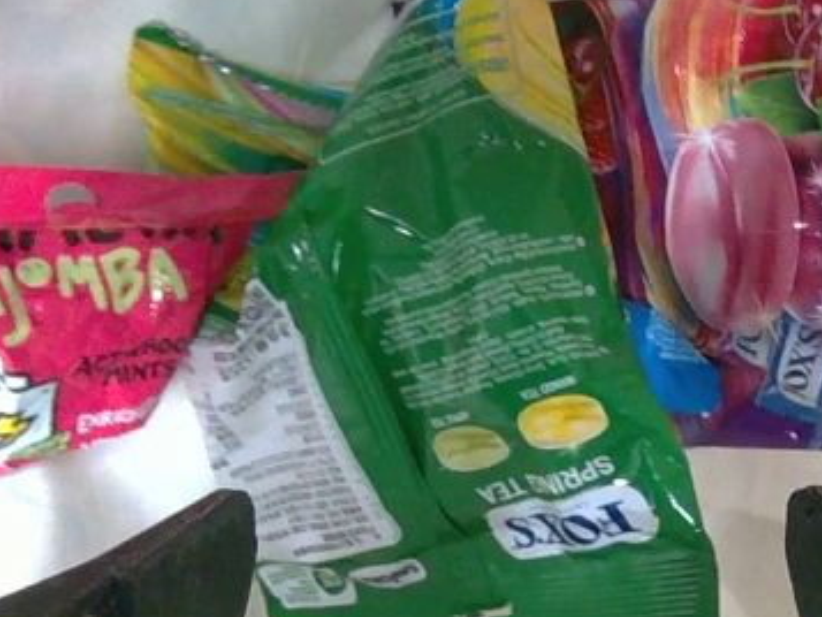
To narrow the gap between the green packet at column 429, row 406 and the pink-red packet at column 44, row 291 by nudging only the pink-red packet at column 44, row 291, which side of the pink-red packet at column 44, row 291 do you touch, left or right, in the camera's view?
left
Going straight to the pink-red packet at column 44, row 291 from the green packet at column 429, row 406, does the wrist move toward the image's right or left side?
left
